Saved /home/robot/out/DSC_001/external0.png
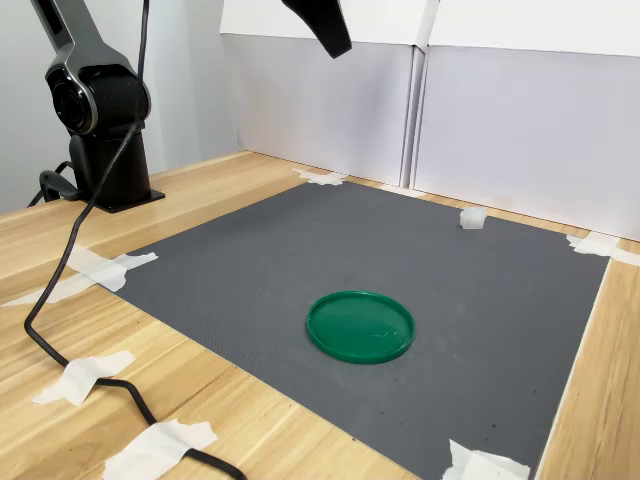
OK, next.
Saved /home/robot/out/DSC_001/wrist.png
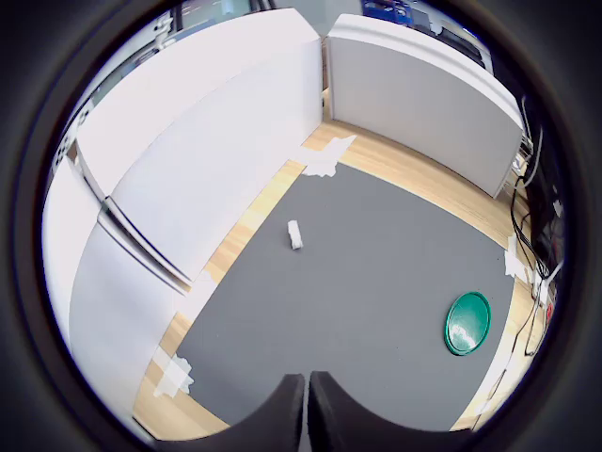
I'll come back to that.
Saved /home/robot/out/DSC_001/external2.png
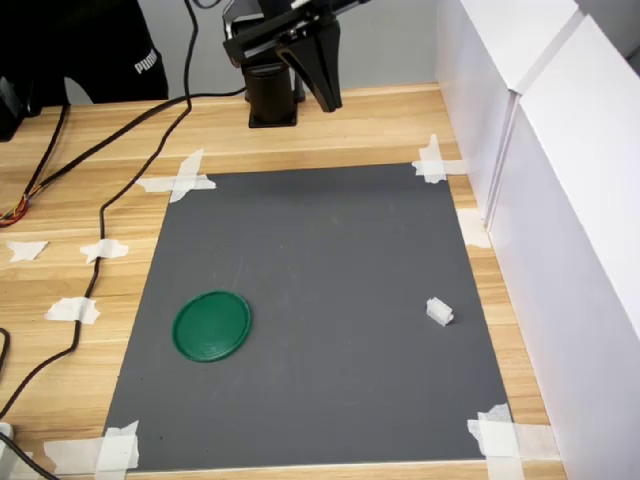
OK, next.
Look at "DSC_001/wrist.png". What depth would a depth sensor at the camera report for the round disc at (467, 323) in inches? 9.4 inches
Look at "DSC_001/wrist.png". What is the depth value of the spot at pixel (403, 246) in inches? 12.0 inches
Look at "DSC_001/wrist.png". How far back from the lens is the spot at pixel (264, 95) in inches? 10.3 inches
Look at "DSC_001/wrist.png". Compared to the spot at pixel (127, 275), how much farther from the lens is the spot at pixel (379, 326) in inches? 3.1 inches
